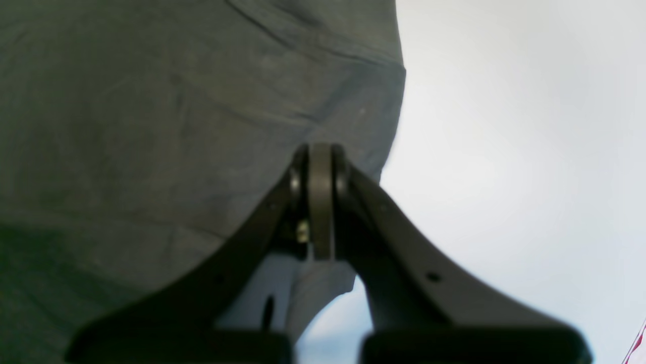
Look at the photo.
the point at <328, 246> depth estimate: 96 mm
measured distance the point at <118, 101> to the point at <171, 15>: 58 mm
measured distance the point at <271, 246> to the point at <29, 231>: 167 mm
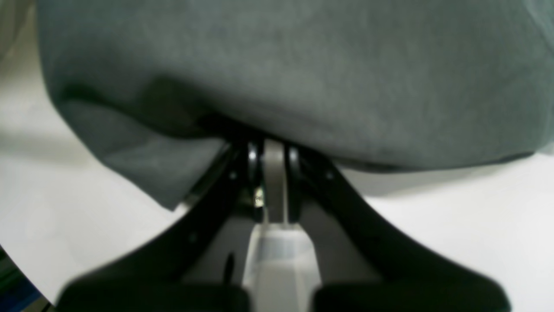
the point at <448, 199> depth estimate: 154 mm
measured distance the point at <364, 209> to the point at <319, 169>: 23 mm
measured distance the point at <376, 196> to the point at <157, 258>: 138 mm
